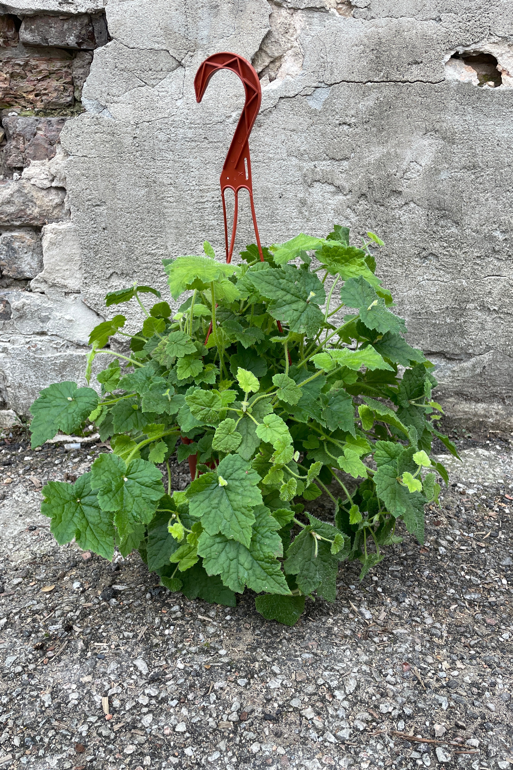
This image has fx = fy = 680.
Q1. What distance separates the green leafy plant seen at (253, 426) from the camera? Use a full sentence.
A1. Relative to the camera, the green leafy plant seen at (253, 426) sits at a depth of 59.2 centimetres.

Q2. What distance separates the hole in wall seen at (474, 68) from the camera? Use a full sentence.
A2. Relative to the camera, the hole in wall seen at (474, 68) sits at a depth of 90.4 centimetres.

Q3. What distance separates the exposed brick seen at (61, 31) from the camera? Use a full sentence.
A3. Relative to the camera, the exposed brick seen at (61, 31) sits at a depth of 91.4 centimetres.

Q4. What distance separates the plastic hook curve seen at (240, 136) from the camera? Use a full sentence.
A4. Relative to the camera, the plastic hook curve seen at (240, 136) sits at a depth of 68.6 centimetres.

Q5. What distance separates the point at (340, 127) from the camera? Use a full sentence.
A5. Relative to the camera, the point at (340, 127) sits at a depth of 90.5 centimetres.

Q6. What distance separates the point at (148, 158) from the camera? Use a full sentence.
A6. Relative to the camera, the point at (148, 158) sits at a depth of 92.3 centimetres.

